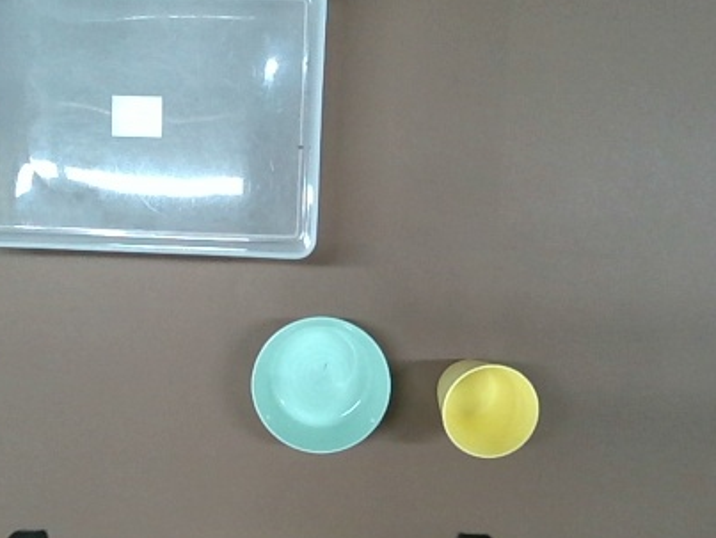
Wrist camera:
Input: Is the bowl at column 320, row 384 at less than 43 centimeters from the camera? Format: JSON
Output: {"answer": false}
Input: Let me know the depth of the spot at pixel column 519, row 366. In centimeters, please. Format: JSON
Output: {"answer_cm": 63.7}
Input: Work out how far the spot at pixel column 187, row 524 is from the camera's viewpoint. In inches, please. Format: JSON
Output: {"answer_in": 24.4}
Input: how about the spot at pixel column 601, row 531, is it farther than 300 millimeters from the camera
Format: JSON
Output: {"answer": true}
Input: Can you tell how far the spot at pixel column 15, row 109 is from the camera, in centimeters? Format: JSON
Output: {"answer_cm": 60.2}
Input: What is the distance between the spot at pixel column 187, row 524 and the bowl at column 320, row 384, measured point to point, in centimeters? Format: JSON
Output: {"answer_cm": 18.3}
